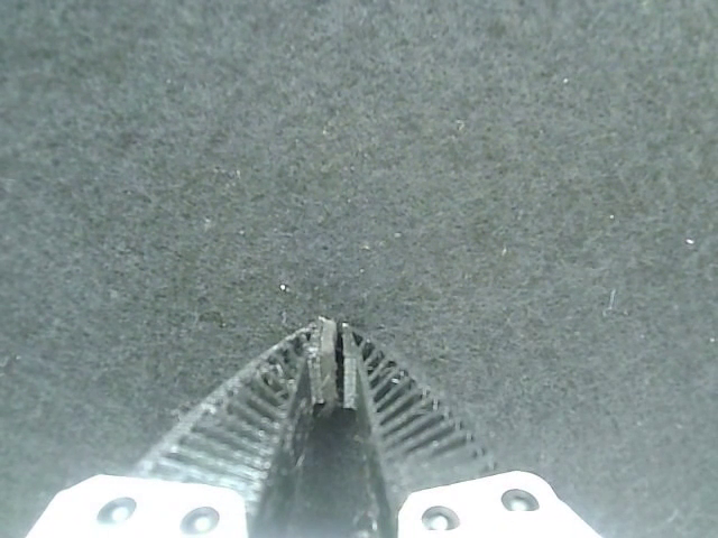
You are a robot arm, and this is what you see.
> What's the camera depth reading for the surface at [296, 254] in centimeters?
14.2 cm
> Where along the depth axis is the surface at [396, 225], counting from the camera in centimeters?
14.2 cm
> How far do you reckon the surface at [421, 424] is from the surface at [208, 119] in centimeters?
10.0 cm
> Estimate the distance between the camera and the surface at [421, 424]. I need it in centimeters.
9.6 cm
